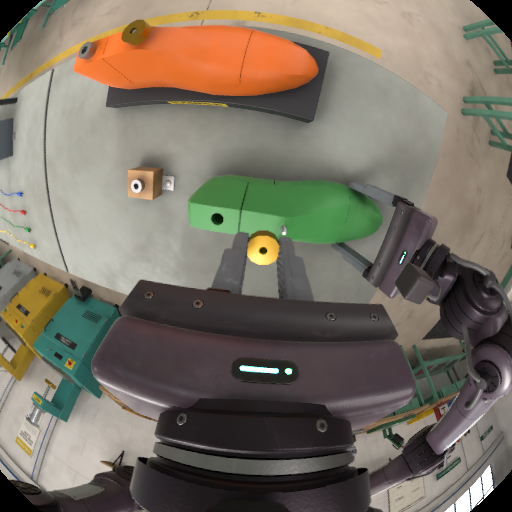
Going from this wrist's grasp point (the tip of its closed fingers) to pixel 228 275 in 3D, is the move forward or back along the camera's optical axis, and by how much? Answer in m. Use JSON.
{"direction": "back", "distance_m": 0.057}

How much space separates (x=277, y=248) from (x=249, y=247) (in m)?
0.02

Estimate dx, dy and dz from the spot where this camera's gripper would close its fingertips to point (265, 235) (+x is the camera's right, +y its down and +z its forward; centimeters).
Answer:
(0.1, -0.6, -1.7)

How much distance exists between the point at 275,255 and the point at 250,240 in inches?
0.90

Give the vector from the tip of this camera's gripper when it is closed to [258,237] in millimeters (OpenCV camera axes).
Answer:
(-4, -5, -17)

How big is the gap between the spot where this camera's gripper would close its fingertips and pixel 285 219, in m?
0.05

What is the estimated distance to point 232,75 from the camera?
0.479 feet

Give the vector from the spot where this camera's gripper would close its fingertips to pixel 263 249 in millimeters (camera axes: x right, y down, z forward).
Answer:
(0, 4, -3)

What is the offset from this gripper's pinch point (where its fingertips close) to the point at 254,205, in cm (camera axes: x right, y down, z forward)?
(-0.7, -4.4, 4.2)

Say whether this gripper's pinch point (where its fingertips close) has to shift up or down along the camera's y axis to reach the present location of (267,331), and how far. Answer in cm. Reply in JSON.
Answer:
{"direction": "down", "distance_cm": 3.4}

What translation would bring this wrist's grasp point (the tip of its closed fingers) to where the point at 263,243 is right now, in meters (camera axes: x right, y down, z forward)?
(0.000, 0.000, -0.014)

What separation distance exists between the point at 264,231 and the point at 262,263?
0.03 metres

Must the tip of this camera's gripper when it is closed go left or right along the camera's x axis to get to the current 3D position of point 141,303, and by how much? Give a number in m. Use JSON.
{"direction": "left", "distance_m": 0.049}

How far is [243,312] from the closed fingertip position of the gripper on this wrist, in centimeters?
9.9

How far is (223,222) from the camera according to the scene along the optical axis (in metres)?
0.21

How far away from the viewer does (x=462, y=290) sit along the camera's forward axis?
0.12 metres

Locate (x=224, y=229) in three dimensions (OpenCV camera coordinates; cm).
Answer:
(-3.3, -2.8, 21.0)

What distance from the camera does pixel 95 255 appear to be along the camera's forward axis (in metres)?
0.37

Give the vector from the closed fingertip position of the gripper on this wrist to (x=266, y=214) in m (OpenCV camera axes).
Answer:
(0.005, -0.033, 0.036)

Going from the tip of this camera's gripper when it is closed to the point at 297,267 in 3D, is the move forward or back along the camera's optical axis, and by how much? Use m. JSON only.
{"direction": "back", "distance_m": 0.043}
